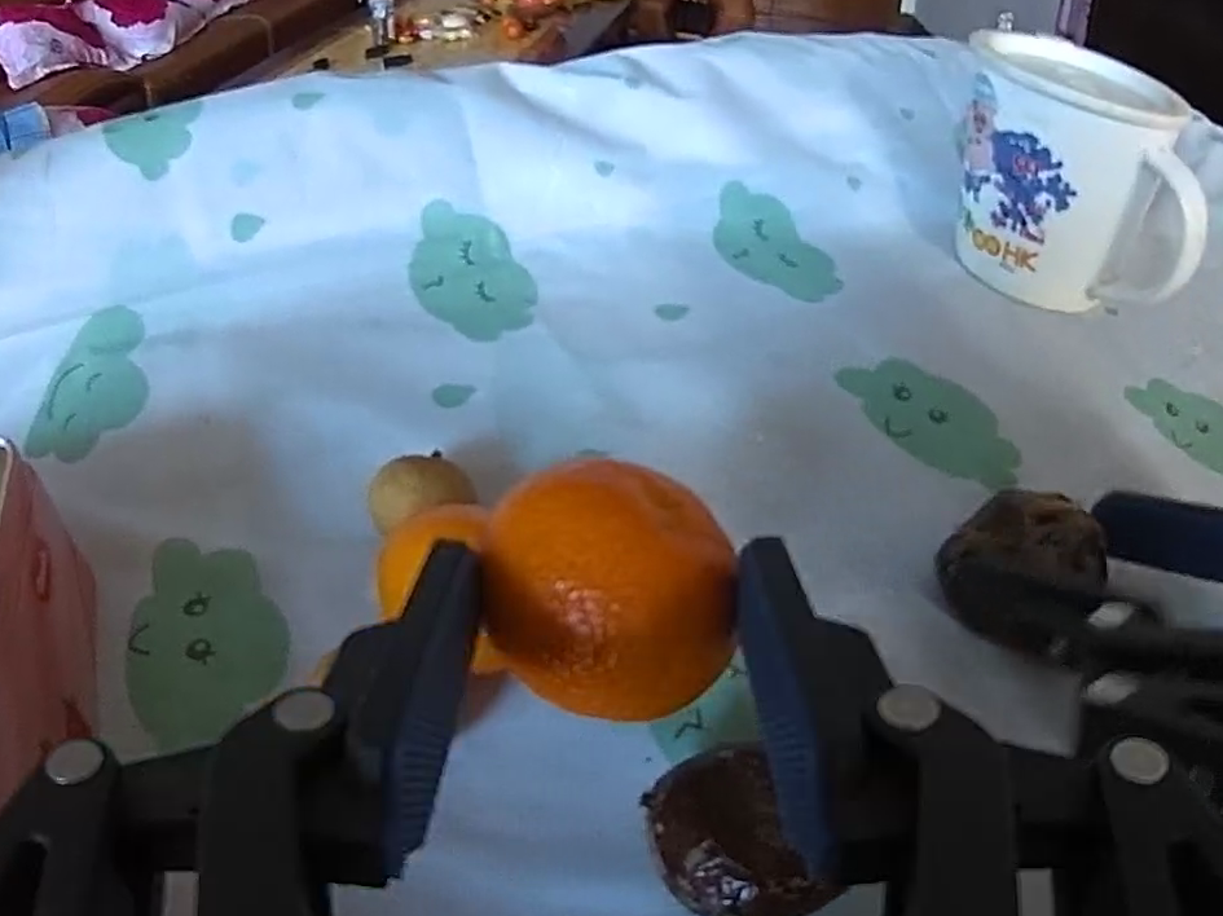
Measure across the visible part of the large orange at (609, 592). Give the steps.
Physical size ≈ 4.1 cm
Edge pixels: (606, 717), (613, 459)
Size in the image = √((613 - 606)² + (717 - 459)²) = 258 px
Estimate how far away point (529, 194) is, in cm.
30.5
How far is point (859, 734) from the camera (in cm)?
7.5
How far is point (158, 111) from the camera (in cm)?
27.9
